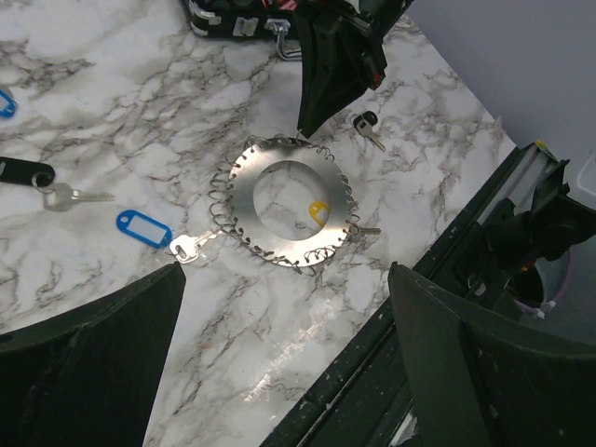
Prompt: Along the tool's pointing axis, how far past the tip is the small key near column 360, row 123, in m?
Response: Approximately 0.342 m

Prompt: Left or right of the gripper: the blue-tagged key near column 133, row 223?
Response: Left

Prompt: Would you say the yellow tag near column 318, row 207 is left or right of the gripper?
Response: Right

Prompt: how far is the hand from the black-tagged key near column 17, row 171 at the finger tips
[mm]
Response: Approximately 269 mm

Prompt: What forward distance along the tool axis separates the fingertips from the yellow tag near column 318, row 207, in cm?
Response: Approximately 20.0 cm

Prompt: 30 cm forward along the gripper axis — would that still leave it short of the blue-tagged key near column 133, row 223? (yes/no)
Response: No

